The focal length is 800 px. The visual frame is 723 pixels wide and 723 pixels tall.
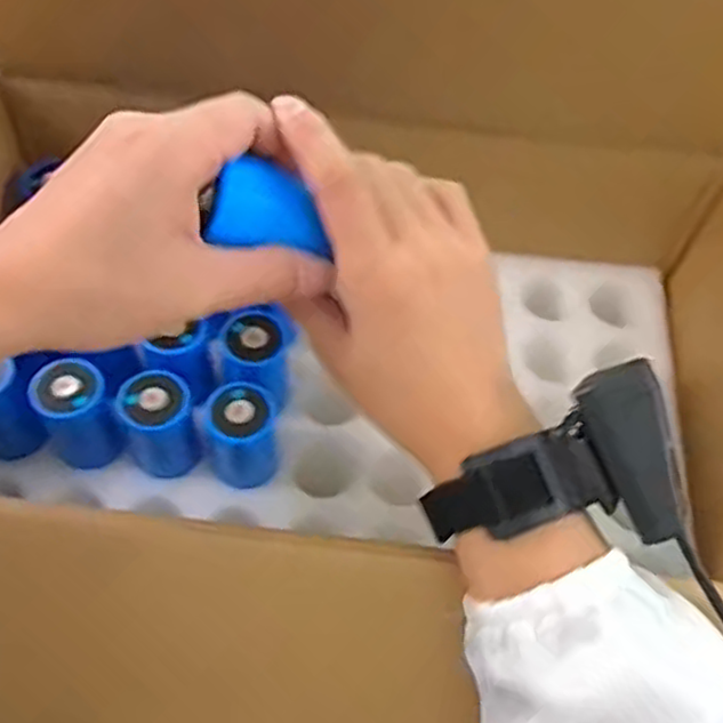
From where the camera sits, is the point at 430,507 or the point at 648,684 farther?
the point at 430,507

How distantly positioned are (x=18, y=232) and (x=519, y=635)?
24.0 centimetres

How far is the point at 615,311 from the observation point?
58.7cm

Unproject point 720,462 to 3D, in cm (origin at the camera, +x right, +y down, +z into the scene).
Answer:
(21.4, 6.0, 48.5)

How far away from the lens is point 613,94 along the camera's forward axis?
47.0 cm

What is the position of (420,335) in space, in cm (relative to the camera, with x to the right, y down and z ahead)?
(2.3, -1.0, 31.6)

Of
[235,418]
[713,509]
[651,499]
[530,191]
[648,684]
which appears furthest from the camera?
[530,191]

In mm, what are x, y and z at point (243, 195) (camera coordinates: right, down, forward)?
(-46, -64, 315)

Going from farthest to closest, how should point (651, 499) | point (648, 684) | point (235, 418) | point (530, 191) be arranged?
point (530, 191), point (235, 418), point (651, 499), point (648, 684)

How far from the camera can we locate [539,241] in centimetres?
59.0

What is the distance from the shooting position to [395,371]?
32.2 centimetres

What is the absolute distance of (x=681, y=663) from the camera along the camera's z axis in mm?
296

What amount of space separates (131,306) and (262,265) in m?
0.053

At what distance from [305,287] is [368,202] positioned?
0.042m

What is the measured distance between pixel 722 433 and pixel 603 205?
177mm

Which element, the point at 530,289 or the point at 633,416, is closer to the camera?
the point at 633,416

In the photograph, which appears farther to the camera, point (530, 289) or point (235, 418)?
point (530, 289)

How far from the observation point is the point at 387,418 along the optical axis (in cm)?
32.8

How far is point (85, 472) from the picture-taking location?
48.9 centimetres

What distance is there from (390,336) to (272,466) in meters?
0.202

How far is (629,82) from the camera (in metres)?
0.461

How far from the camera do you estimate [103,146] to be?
291 millimetres

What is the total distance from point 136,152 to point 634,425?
21.4 centimetres
